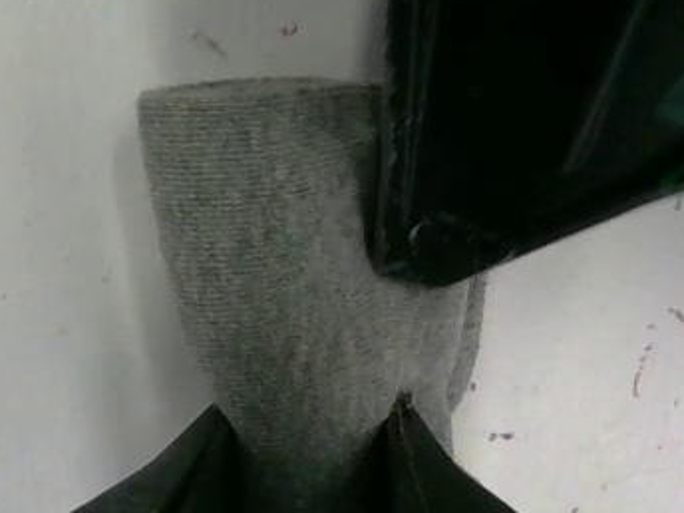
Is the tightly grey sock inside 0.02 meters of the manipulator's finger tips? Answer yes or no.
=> no
